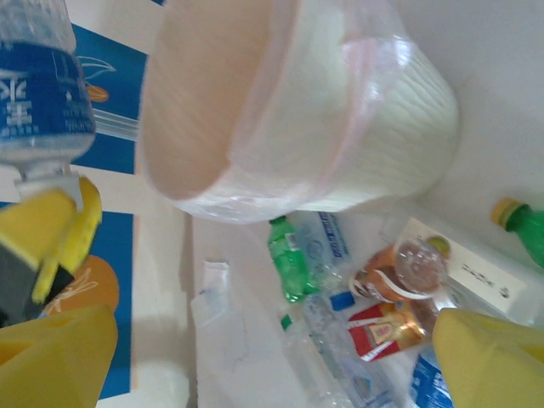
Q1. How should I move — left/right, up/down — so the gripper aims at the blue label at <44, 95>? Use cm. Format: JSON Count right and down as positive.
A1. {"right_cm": -11.8, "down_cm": -4.6}

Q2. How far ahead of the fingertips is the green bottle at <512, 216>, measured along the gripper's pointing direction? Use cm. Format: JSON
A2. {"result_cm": 21.3}

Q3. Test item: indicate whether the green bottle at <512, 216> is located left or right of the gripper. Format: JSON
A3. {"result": "right"}

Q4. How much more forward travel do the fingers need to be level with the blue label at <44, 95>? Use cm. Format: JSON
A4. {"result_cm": 10.6}

